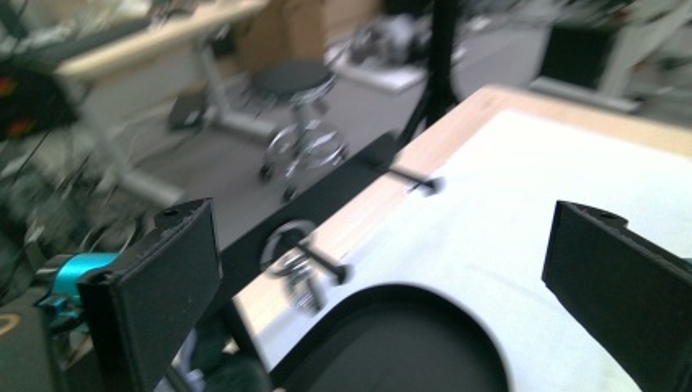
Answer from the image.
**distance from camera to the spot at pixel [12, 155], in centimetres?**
Maybe 122.7 cm.

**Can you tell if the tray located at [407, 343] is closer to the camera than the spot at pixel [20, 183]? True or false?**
True.

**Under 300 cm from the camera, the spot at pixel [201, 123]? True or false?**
True.

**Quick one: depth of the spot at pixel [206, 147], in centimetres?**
It's about 180.8 cm away.

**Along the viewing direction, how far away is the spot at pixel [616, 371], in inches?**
The spot at pixel [616, 371] sits about 10.9 in away.

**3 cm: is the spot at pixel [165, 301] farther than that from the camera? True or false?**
True.

